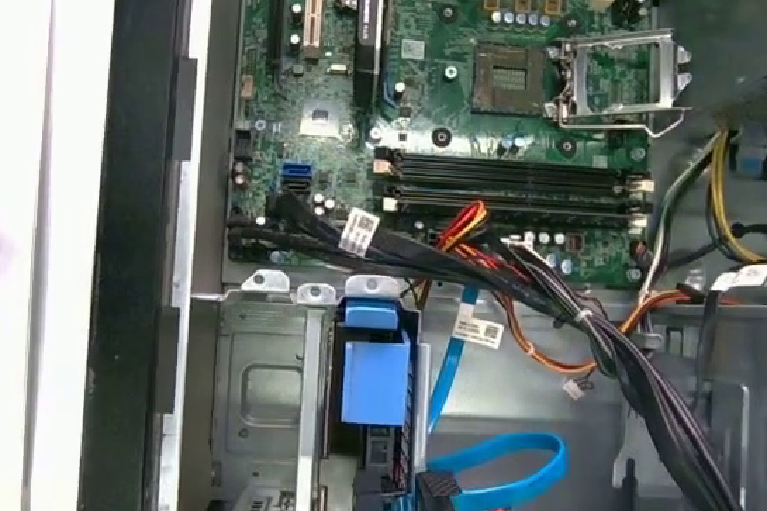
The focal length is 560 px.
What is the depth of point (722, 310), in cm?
25.3
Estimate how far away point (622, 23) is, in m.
0.33
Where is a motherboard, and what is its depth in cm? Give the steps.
Position in the image: (422, 78)
Edge pixels: (239, 82), (650, 114)
Apparent size = √((650 − 239)² + (114 − 82)²) = 412 px
Real size ≈ 23.5 cm
Depth = focal length × real size / apparent size = 560 × 23.5 / 412 = 31.9 cm
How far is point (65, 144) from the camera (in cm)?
33.7
